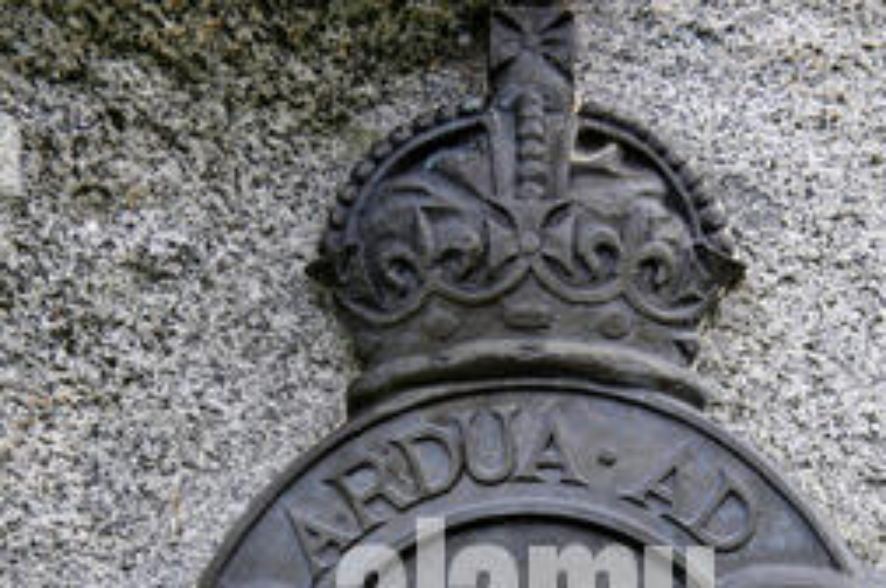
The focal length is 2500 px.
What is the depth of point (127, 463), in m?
1.004
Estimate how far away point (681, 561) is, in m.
0.967
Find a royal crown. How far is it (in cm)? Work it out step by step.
Position in the image: (527, 232)
Edges: (323, 239), (723, 229)
Size in the image = √((723 − 323)² + (239 − 229)²) = 400 px
Physical size ≈ 15.8 cm
Distance = focal length × physical size ÷ size in the image = 2500 × 15.8 ÷ 400 = 98.8 cm
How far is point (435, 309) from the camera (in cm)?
98.8
